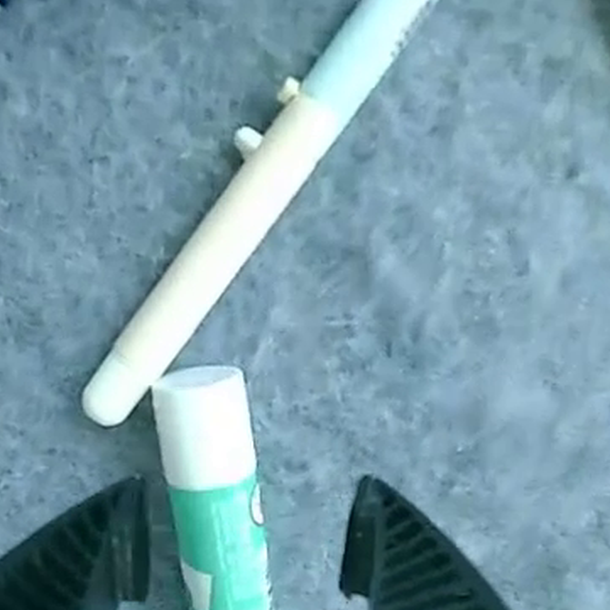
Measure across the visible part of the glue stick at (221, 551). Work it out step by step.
Physical size ≈ 1.9 cm
Edge pixels: (179, 558), (266, 544)
Size in the image = sqrt((266 - 179)^2 + (558 - 544)^2) = 88 px
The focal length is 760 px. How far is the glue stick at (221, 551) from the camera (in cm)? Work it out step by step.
Depth = focal length * physical size / size in the image = 760 * 1.9 / 88 = 16.4 cm
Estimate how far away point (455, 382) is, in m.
0.17
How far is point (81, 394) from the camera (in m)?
0.17
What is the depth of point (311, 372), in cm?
17.0
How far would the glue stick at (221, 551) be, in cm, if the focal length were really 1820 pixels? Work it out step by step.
Depth = focal length * physical size / size in the image = 1820 * 1.9 / 88 = 39.3 cm
